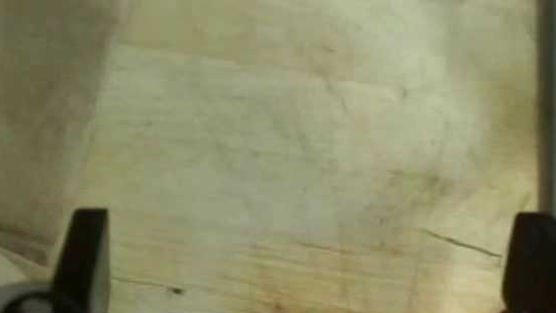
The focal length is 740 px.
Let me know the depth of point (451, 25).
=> 18.9 cm
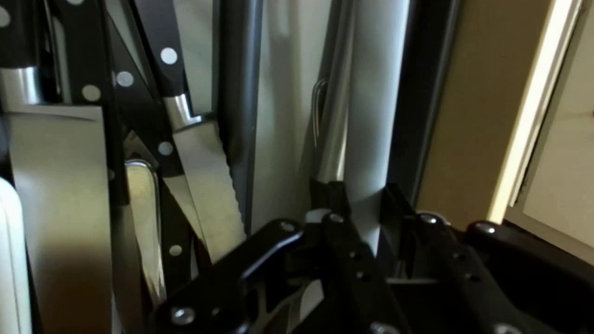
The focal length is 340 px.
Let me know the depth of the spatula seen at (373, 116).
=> 14.6 cm
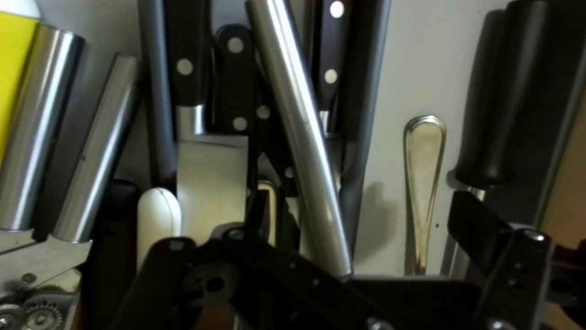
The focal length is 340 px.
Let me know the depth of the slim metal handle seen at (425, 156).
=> 22.1 cm
